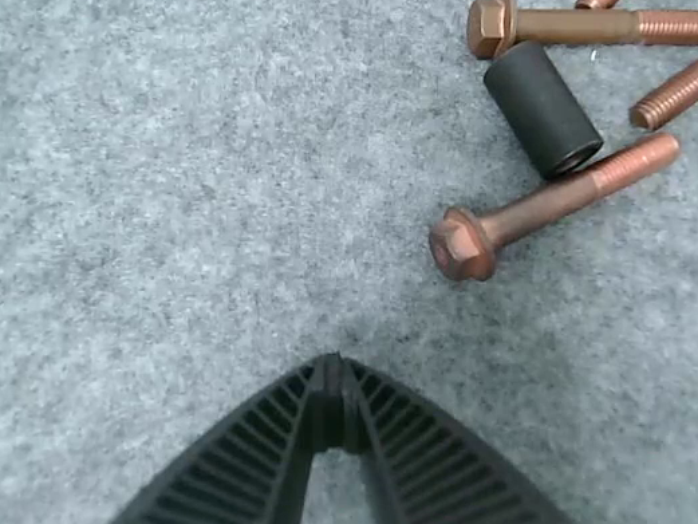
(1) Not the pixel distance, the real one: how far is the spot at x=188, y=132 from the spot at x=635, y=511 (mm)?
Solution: 153 millimeters
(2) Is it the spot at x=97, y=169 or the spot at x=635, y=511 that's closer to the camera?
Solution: the spot at x=635, y=511
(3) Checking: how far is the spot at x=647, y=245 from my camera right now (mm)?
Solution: 162 millimeters
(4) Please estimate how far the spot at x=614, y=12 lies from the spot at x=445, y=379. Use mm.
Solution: 115 millimeters
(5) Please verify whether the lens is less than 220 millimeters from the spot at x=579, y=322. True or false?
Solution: true
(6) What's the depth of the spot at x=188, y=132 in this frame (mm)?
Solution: 174 millimeters
